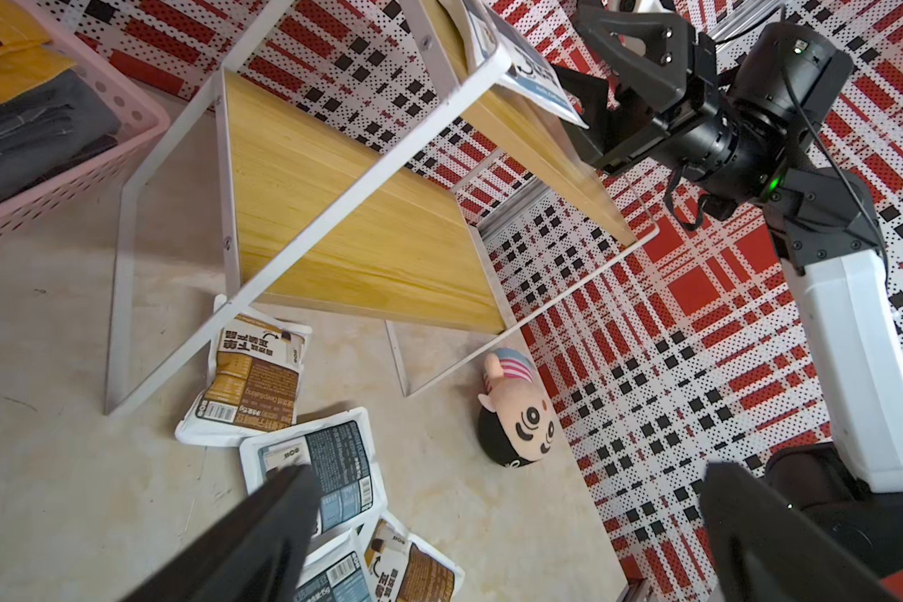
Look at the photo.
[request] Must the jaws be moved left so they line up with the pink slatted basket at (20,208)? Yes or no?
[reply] yes
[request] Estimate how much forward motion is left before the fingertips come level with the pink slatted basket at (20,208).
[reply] 189 millimeters
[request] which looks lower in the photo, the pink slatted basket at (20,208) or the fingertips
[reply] the fingertips
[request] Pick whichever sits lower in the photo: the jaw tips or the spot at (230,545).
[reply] the spot at (230,545)
